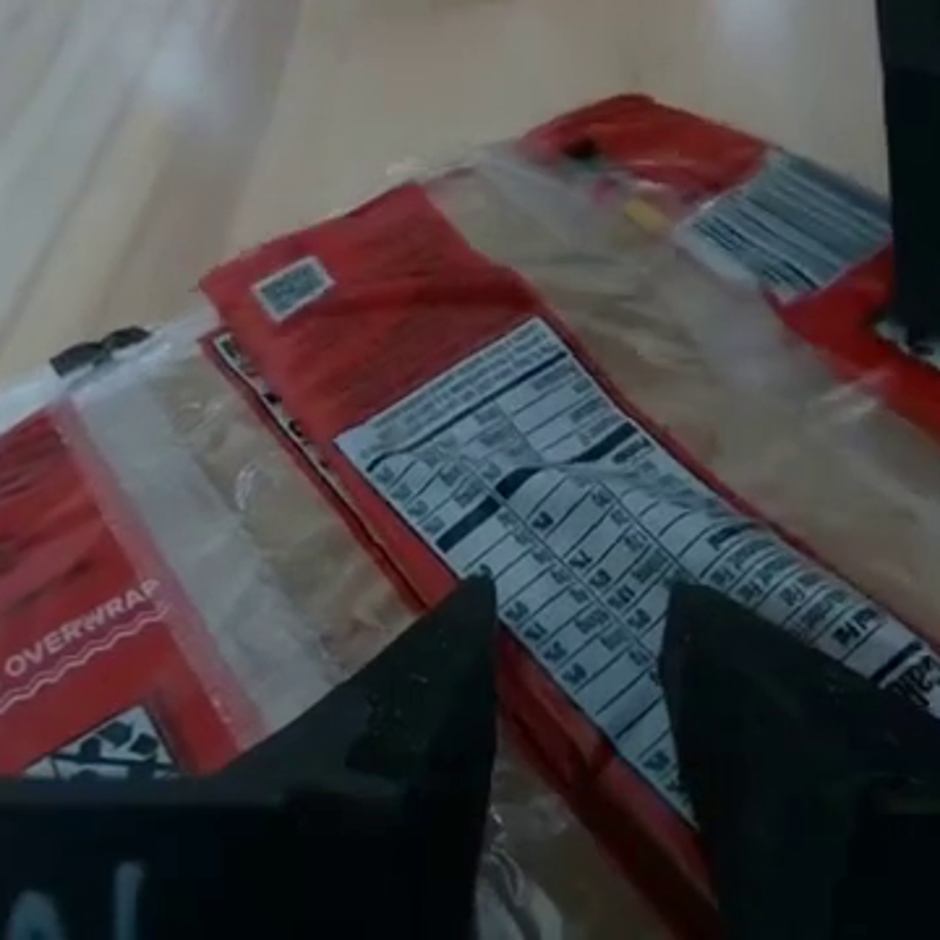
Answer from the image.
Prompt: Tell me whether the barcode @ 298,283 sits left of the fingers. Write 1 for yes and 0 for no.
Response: 1

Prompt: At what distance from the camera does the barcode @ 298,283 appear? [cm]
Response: 16 cm

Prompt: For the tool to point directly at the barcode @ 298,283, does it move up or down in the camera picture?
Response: up

